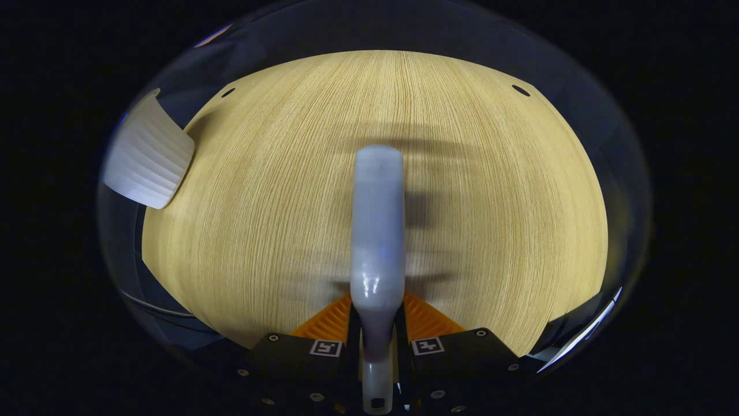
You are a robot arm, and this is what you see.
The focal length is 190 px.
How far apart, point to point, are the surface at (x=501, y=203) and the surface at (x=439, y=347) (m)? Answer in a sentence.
A string stretched from the surface at (x=501, y=203) to the surface at (x=439, y=347) would measure 0.166 m.
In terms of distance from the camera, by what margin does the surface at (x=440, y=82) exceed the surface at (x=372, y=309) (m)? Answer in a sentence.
In this image, the surface at (x=440, y=82) is behind the surface at (x=372, y=309) by roughly 0.119 m.
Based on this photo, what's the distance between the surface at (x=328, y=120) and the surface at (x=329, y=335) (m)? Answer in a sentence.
Taking depth into account, the surface at (x=328, y=120) and the surface at (x=329, y=335) are 0.240 m apart.
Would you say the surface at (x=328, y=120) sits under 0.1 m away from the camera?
No.
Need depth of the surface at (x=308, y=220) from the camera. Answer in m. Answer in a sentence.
Seen from the camera, the surface at (x=308, y=220) lies at a depth of 0.164 m.
